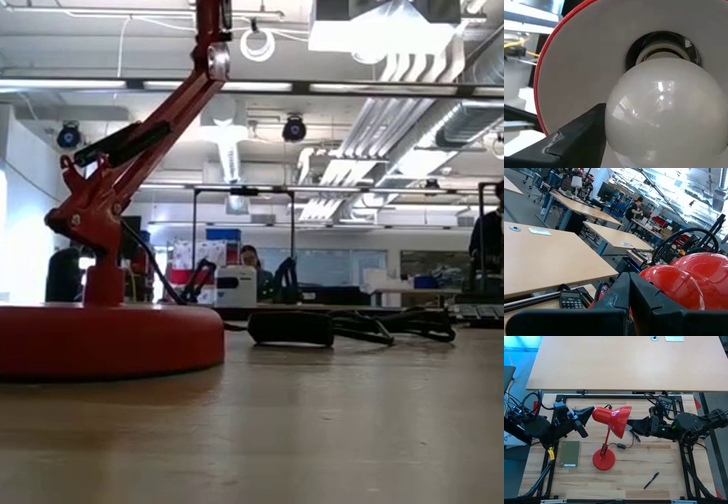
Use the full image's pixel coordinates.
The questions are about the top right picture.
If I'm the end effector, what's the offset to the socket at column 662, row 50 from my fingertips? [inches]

0.0 inches left, 1.0 inches up, 1.1 inches forward

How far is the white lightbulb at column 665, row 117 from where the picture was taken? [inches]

3.4 inches

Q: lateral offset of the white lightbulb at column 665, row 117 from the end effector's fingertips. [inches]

0.1 inches left

